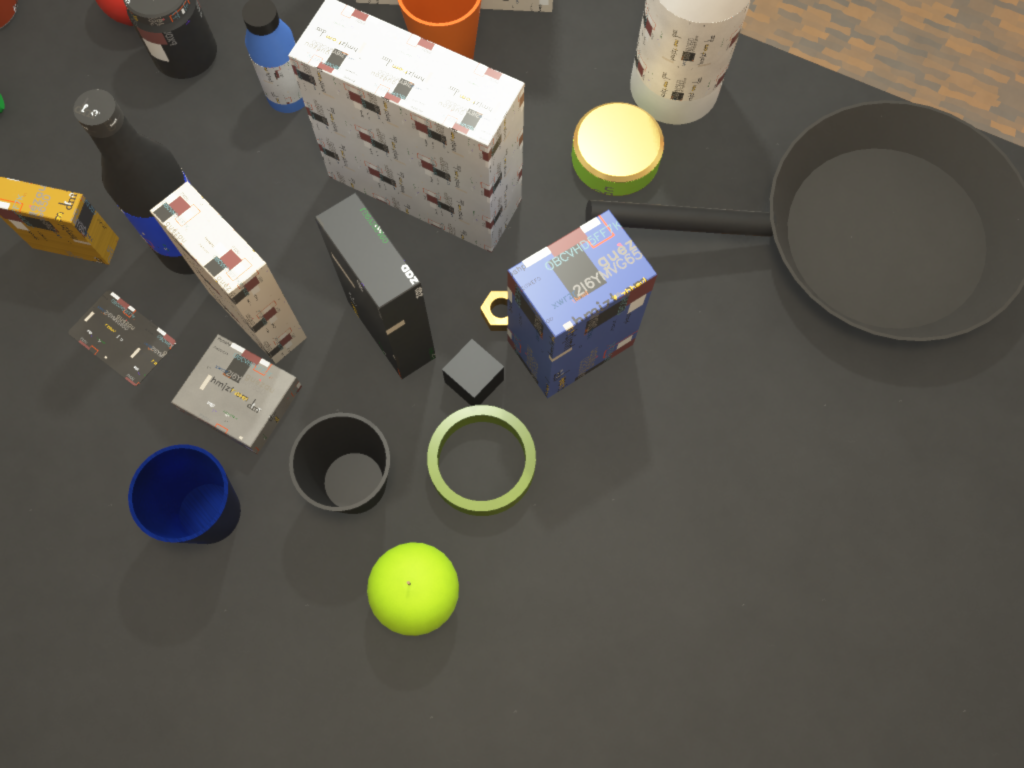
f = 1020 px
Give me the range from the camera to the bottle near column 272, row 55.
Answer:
91.3 centimeters
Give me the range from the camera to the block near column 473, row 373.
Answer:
87.8 centimeters
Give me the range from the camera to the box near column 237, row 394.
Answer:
88.2 centimeters
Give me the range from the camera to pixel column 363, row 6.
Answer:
103.6 centimeters
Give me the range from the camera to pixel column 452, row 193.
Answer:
87.7 centimeters
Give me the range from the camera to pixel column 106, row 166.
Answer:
78.9 centimeters
